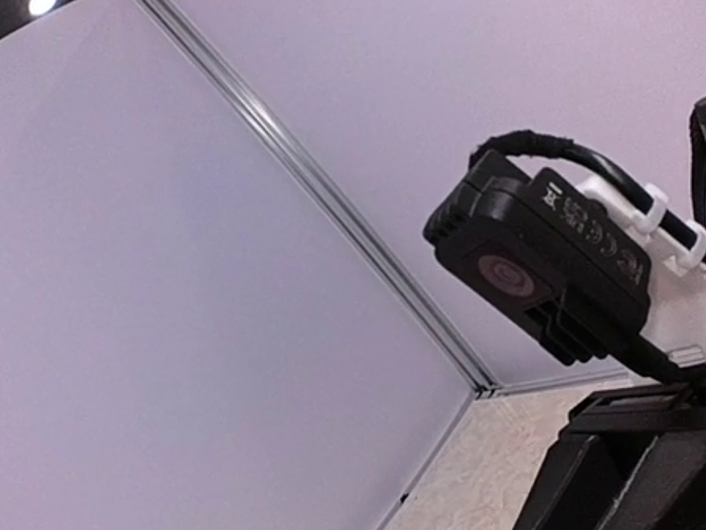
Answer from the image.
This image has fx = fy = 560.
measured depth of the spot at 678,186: 53.4 centimetres.
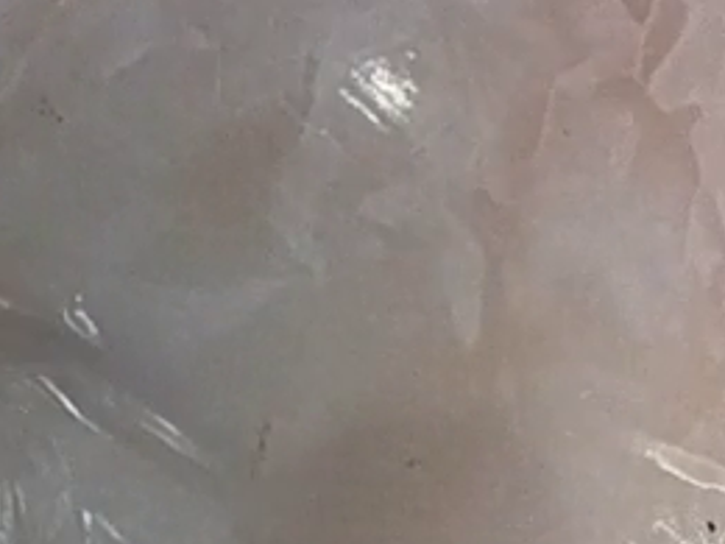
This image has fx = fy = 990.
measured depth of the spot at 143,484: 12.8 centimetres.
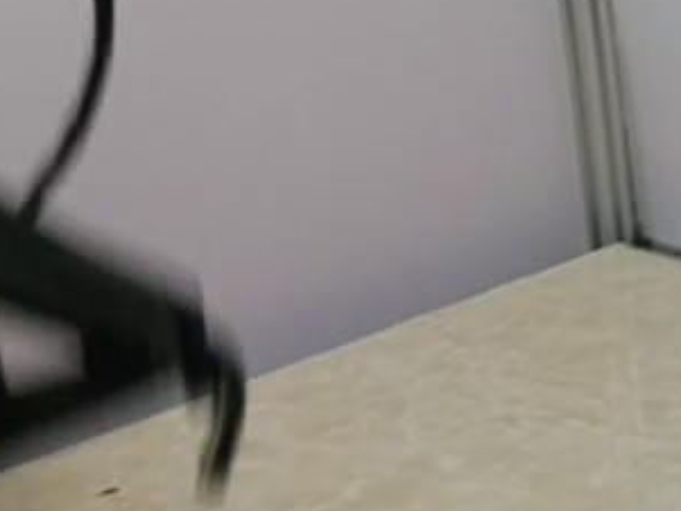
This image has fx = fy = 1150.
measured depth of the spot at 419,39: 89.9 centimetres.
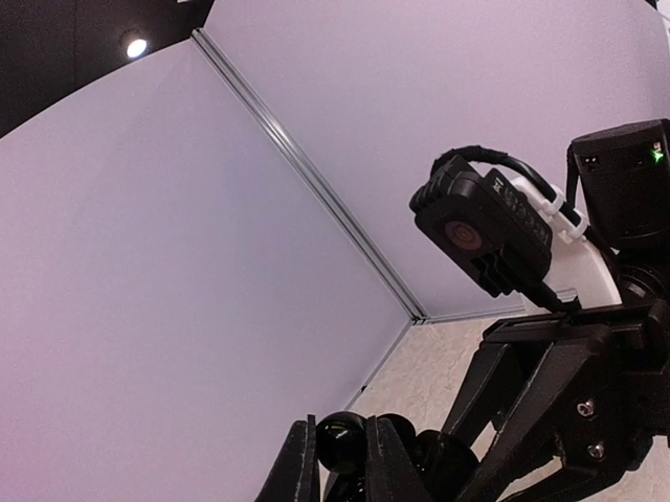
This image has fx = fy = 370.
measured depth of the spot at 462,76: 52.2 centimetres.
